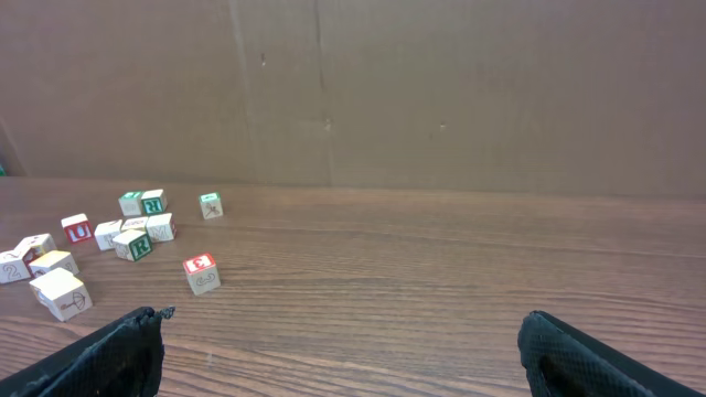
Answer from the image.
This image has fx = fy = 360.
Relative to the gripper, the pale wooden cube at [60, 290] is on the left.
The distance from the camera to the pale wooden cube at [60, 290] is 14.6 inches.
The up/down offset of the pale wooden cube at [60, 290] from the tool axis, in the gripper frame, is 6.7 inches down.
